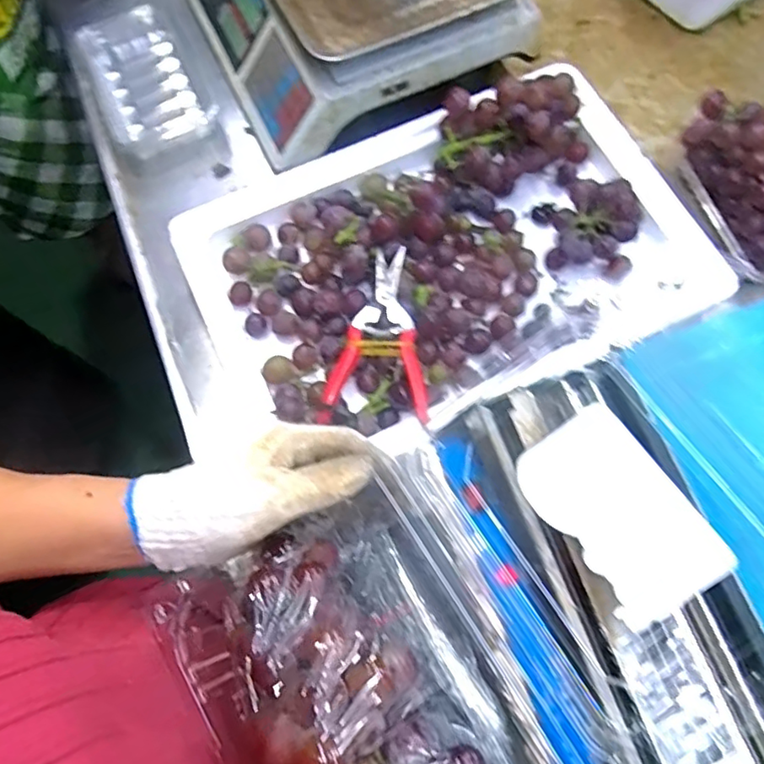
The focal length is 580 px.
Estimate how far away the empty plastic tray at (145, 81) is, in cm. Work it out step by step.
Endpoints: (118, 13), (171, 148)
Physical span ≈ 16.4 cm
Span in the image = sqrt((171 - 118)^2 + (148 - 13)^2) = 145 px
Distance from the camera = focal length * physical span / span in the image = 580 * 16.4 / 145 = 65.6 cm
